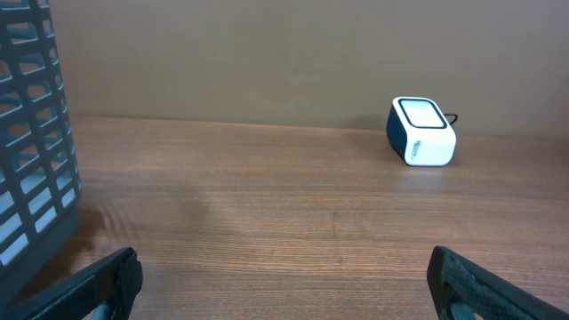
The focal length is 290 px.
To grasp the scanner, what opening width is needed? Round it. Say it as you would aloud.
eleven centimetres

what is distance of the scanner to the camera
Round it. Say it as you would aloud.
forty-eight centimetres

